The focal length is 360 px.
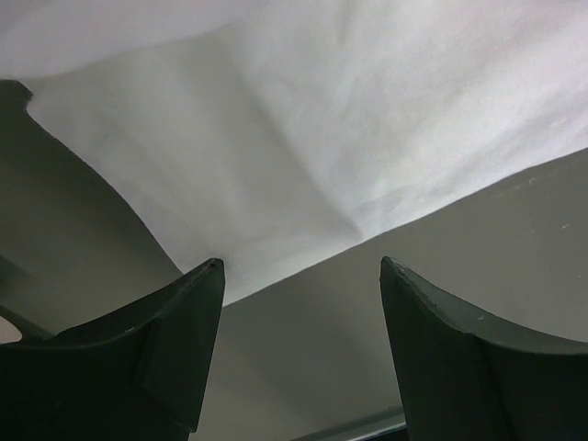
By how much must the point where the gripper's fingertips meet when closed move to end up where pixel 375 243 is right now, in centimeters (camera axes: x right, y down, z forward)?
(3.8, -0.8, 3.2)

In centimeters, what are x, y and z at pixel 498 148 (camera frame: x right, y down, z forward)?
(8.1, -2.9, 14.4)

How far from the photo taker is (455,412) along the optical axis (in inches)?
3.03

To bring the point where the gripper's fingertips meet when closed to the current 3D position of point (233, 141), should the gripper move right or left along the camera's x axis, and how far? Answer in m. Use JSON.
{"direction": "left", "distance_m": 0.026}

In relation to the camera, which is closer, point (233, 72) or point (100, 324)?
point (100, 324)

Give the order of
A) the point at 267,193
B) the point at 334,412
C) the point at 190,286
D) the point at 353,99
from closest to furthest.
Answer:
the point at 190,286 → the point at 353,99 → the point at 267,193 → the point at 334,412

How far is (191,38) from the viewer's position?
114 millimetres

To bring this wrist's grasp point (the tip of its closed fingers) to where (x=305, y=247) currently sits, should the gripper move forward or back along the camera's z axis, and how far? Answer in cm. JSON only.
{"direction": "forward", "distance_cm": 2.7}

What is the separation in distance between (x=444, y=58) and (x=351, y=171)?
0.172 feet

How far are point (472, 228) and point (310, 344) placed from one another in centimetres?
12.2

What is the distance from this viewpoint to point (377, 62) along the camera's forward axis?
0.123 metres

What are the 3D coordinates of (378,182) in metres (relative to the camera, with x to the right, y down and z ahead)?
(0.034, -0.016, 0.152)

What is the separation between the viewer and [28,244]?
161 mm

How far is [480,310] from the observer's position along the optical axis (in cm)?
9.0

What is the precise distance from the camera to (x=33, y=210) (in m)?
0.150

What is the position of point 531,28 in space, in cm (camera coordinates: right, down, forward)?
(7.7, -6.4, 11.7)

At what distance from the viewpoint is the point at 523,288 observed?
0.218m

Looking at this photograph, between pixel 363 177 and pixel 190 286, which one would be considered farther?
pixel 363 177

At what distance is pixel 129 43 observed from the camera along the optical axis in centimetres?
11.3

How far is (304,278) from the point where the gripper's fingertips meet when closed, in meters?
0.045

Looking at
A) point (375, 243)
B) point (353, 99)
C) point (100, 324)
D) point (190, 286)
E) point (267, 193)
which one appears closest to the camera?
point (100, 324)

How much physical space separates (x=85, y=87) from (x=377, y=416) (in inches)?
12.78

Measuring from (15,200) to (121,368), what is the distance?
120 millimetres

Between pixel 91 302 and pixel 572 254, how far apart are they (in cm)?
26.7

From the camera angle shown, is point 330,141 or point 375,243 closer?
point 330,141

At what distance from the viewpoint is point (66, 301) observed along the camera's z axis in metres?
0.187
